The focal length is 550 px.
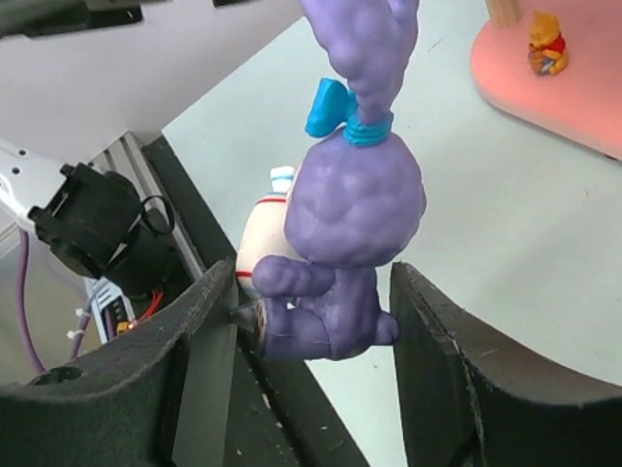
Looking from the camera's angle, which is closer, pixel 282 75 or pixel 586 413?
pixel 586 413

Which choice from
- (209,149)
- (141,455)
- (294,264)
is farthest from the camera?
(209,149)

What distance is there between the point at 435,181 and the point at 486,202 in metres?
0.054

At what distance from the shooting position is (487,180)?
0.461 meters

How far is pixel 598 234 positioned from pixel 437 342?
1.159 feet

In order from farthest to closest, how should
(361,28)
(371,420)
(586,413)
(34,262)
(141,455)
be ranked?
(34,262) > (371,420) > (361,28) > (141,455) > (586,413)

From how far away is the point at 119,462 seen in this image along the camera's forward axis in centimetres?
6.2

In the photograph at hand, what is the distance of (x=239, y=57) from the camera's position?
81.2cm

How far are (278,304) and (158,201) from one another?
562 mm

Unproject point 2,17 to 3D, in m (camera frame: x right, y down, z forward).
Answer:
(-0.075, -0.052, 0.129)

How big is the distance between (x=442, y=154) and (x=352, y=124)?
16.20 inches

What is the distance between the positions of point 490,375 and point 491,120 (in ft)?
1.513

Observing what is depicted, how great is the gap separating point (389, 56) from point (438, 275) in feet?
1.165

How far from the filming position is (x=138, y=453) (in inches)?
2.66

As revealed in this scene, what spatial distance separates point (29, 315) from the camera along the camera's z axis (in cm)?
66.4

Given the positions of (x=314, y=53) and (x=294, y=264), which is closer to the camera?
(x=294, y=264)

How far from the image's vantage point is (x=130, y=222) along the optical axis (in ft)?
1.647

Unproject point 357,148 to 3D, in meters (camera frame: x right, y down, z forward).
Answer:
(0.010, -0.017, 0.110)

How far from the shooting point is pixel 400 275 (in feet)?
0.426

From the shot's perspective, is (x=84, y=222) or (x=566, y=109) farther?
(x=84, y=222)

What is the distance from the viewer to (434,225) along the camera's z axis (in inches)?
18.18

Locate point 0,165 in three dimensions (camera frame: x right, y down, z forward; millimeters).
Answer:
(-260, -57, 456)

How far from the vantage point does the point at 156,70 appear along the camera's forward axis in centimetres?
77.0
